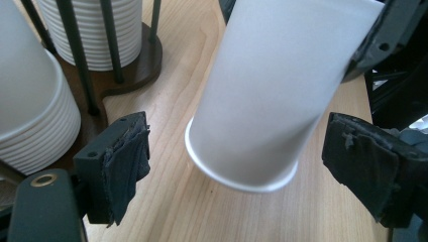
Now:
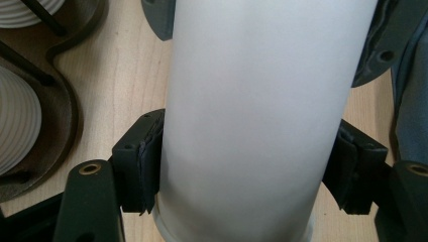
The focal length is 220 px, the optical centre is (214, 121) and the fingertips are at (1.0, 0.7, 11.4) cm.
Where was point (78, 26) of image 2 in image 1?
[133, 81]
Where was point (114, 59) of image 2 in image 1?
[150, 111]
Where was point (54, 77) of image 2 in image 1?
[100, 110]
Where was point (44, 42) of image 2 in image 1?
[104, 85]
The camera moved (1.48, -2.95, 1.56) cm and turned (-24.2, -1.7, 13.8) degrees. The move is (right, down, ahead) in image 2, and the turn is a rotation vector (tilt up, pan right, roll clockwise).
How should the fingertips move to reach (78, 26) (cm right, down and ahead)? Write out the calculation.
In image 1: (133, 81)
Lens distortion: small
Without the rotation = (133, 81) rotated by (24.2, 1.7, -13.8) degrees = (107, -2)
Disparity in x = 107 − 78 = 29 px
Pixels from centre = 107 − 214 = -107 px
Depth = (focal length × move right − pixels from centre × move ahead) / disparity = (220 × 1.48 − (-107) × 1.56) / 29 = (325.6 − (-166.92)) / 29 = 492.52 / 29 = 17.0 cm
Right of the camera = (x − centre x) × depth / focal length = (78 − 214) × 17.0 / 220 = -10.5 cm
Down from the camera = (y − centre y) × depth / focal length = (26 − 121) × 17.0 / 220 = -7.3 cm
From the fingertips = (right, down, depth) − fingertips = (-10.5, -7.3, 17.0) − (1.0, 0.7, 11.4) = (-11.5, -8.0, 5.6) cm
Would closing now pinch that exact spot? no
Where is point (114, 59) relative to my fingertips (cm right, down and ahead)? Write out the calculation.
In image 1: (150, 111)
Lens distortion: small
Without the rotation = (150, 111) rotated by (24.2, 1.7, -13.8) degrees = (138, 29)
Disparity in y = 29 − 59 = -30 px
Pixels from centre = 29 − 121 = -92 px
Depth = (focal length × move down − pixels from centre × move ahead) / disparity = (220 × (-2.95) − (-92) × 1.56) / (-30) = (-649 − (-143.52)) / (-30) = -505.48 / (-30) = 16.8 cm
Right of the camera = (x − centre x) × depth / focal length = (114 − 214) × 16.8 / 220 = -7.6 cm
Down from the camera = (y − centre y) × depth / focal length = (59 − 121) × 16.8 / 220 = -4.7 cm
From the fingertips = (right, down, depth) − fingertips = (-7.6, -4.7, 16.8) − (1.0, 0.7, 11.4) = (-8.6, -5.4, 5.4) cm
Would closing now pinch that exact spot? no
